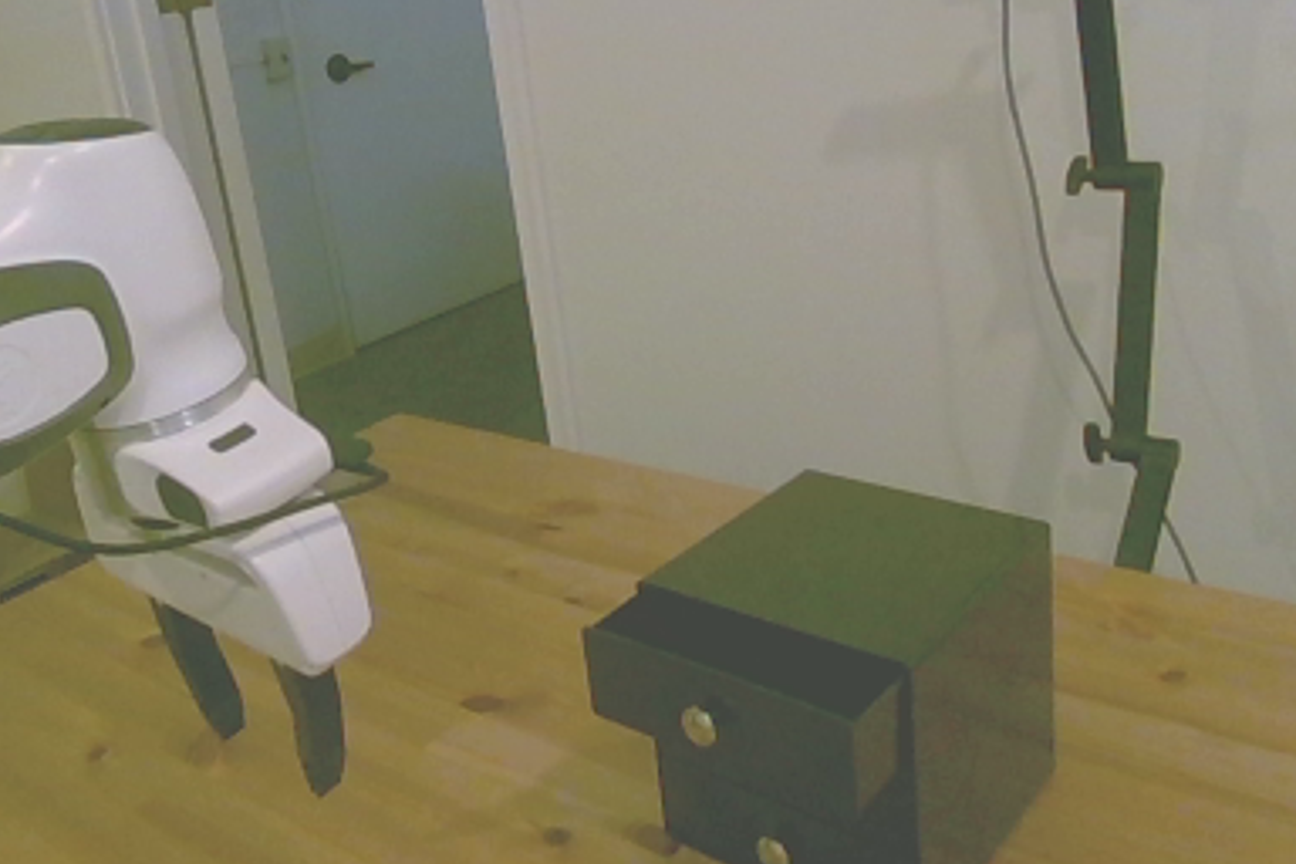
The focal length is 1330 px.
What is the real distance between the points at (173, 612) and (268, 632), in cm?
11.1
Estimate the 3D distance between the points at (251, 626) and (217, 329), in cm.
14.0
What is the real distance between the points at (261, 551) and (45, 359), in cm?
12.3
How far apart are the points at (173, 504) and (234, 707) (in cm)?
19.6
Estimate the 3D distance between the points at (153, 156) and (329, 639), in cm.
22.7
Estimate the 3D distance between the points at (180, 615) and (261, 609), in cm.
11.5
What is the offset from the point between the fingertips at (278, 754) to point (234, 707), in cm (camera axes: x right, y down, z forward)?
-3.0, -1.7, 2.4
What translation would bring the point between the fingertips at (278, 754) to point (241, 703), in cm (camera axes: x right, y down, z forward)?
-2.7, -1.8, 2.7
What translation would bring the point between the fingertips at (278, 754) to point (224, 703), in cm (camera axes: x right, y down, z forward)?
-3.4, -2.0, 1.9
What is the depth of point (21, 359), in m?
0.522
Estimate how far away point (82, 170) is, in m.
0.556
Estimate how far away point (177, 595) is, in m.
0.665
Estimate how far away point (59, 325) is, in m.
0.531
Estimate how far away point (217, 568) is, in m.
0.622
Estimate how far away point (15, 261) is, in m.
0.533
